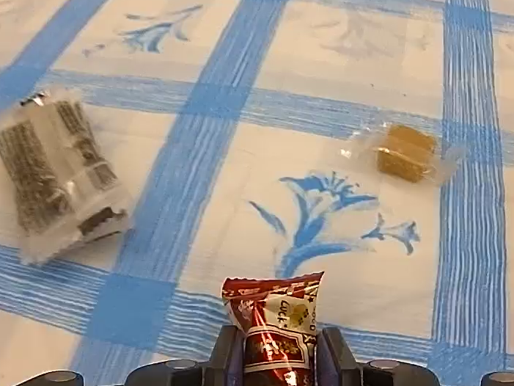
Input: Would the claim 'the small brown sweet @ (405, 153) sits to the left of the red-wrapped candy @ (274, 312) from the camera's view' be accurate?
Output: no
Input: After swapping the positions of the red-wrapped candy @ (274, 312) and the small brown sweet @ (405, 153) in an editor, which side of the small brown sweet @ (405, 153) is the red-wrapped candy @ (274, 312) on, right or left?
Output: right
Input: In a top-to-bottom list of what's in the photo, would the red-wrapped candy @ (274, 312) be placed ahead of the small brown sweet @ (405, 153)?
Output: no
